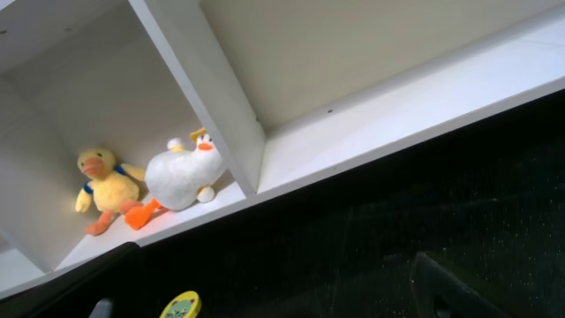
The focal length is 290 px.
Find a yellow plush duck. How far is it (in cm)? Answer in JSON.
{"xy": [112, 189], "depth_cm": 44.3}
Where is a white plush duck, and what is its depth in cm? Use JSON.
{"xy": [183, 172], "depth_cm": 34.6}
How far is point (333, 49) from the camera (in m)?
0.444
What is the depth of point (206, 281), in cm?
37.3
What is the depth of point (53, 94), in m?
0.434
